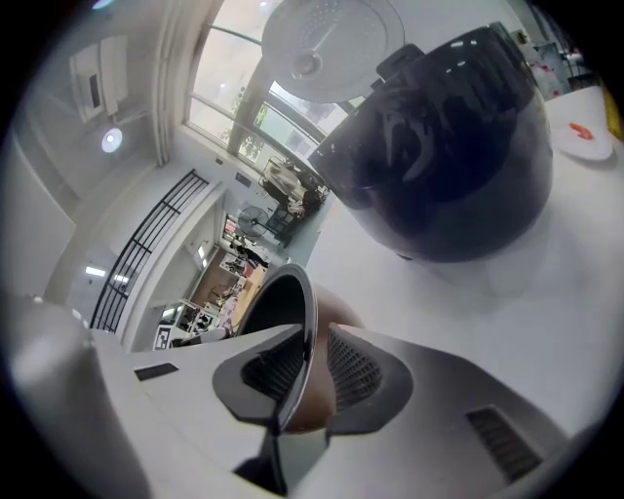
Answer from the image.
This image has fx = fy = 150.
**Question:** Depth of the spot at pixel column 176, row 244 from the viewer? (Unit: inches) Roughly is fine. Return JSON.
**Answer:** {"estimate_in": 167}

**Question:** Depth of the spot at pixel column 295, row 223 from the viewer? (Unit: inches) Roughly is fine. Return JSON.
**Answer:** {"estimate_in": 251}

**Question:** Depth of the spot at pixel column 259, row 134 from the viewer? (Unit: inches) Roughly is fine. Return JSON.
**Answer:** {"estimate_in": 162}

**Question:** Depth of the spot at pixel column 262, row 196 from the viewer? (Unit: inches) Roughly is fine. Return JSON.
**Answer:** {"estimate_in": 239}

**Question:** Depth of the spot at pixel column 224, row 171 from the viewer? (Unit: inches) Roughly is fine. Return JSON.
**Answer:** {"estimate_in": 206}

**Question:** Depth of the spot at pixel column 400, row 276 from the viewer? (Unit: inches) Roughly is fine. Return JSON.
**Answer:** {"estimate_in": 14}

